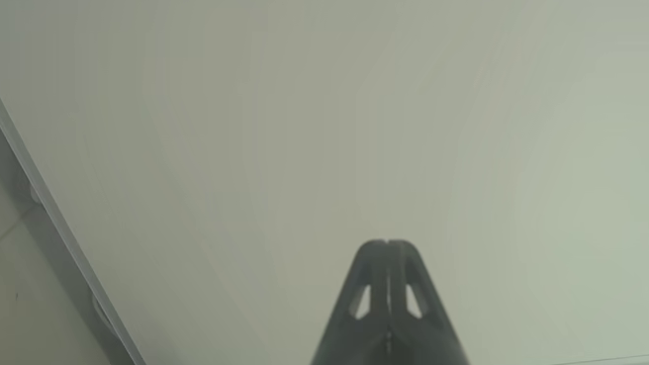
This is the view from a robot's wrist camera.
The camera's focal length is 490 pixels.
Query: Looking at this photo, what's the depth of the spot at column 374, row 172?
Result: 68.5 cm
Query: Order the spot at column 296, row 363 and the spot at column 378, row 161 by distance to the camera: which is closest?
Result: the spot at column 378, row 161
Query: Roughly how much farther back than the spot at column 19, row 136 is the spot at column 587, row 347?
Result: 14.5 cm
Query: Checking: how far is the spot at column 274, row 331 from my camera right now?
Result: 88.6 cm
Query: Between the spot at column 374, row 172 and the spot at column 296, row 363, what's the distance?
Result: 44.8 cm
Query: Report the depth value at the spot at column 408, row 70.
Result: 59.9 cm
